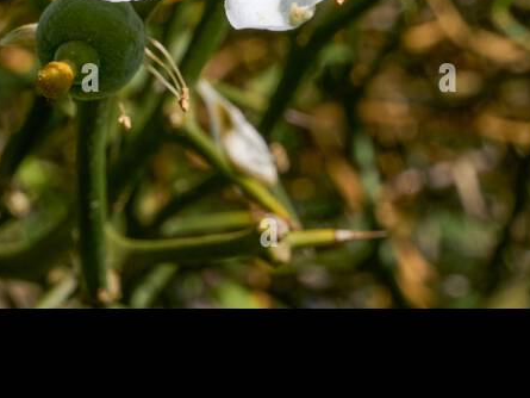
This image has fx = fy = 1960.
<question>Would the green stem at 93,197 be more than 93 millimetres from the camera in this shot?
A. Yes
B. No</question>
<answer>A</answer>
